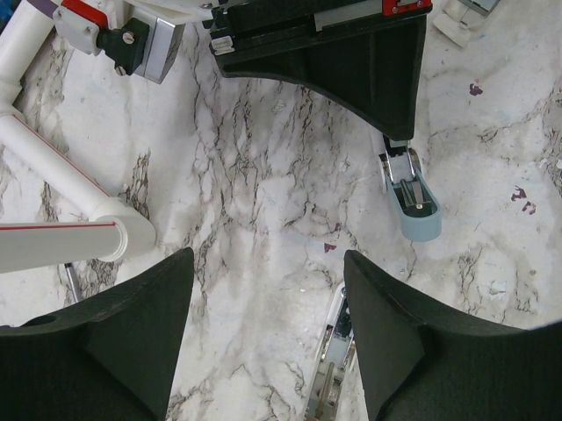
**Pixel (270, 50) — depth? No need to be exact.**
16 cm

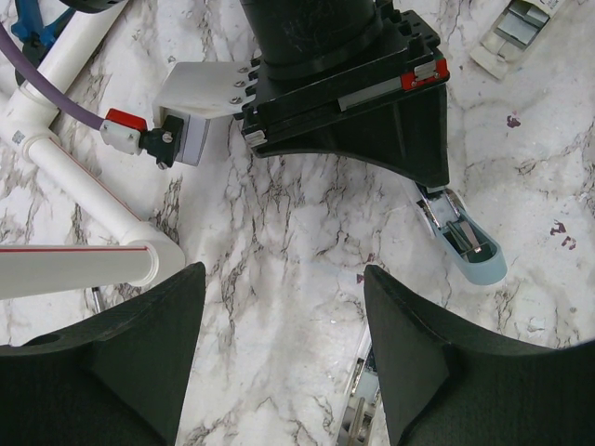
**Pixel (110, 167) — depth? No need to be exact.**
32 cm

